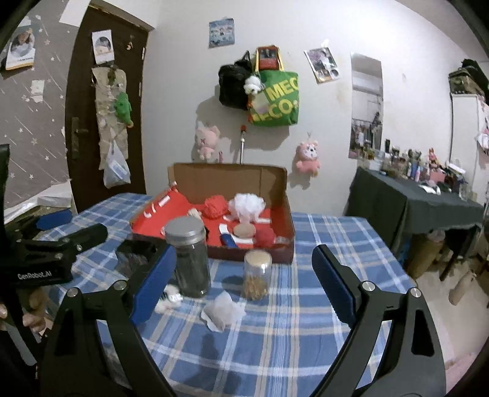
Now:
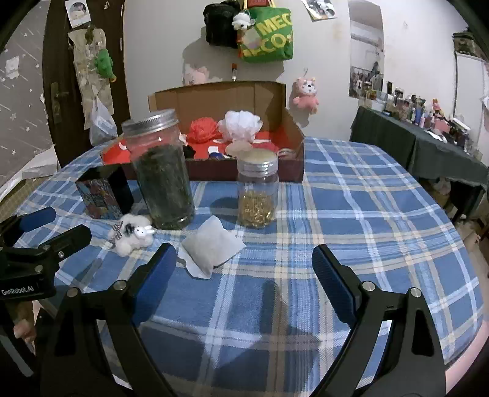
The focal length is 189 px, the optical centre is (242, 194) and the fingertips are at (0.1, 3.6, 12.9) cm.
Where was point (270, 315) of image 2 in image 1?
[259, 355]
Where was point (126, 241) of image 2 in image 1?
[161, 303]
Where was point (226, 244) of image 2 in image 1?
[233, 311]
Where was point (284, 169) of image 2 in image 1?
[278, 256]
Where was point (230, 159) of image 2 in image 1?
[238, 249]
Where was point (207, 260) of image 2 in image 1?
[221, 321]
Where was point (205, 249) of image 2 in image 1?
[219, 314]
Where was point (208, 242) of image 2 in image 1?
[222, 309]
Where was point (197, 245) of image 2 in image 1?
[214, 311]
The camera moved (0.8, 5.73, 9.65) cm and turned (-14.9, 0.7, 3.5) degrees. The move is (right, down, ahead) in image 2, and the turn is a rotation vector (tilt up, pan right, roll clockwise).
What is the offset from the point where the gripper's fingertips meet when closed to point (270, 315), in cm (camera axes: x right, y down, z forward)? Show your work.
Match in image 1: (259, 355)
Lens distortion: too large to triangulate
Depth by eye ≈ 12.3 cm
Right of the camera ≈ 2.2 cm
Down from the camera ≈ 9.3 cm
From the fingertips = (right, down, depth) − fingertips = (2.2, 9.3, 12.3) − (0.1, 3.6, 12.9) = (2.1, 5.7, -0.6) cm
If I closed now, would that point be between the fingertips? no
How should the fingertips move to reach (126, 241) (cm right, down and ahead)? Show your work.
Match in image 1: (161, 303)
Lens distortion: noticeable, but triangulation still works here
Corrected for the turn = (161, 303) rotated by (14.9, -0.7, -3.5) degrees = (172, 249)
Disparity in x = 172 − 126 = 46 px
Pixels from centre = 172 − 242 = -70 px
Depth = (focal length × move right − pixels from centre × move ahead) ÷ disparity = (189 × 0.8 − (-70) × 9.65) ÷ 46 = (151.2 − (-675.5)) ÷ 46 = 826.7 ÷ 46 = 18.0 cm
Right of the camera ≈ -13.2 cm
Down from the camera ≈ 5.3 cm
From the fingertips = (right, down, depth) − fingertips = (-13.2, 5.3, 18.0) − (0.1, 3.6, 12.9) = (-13.3, 1.7, 5.1) cm
If I closed now, would that point be between the fingertips? no
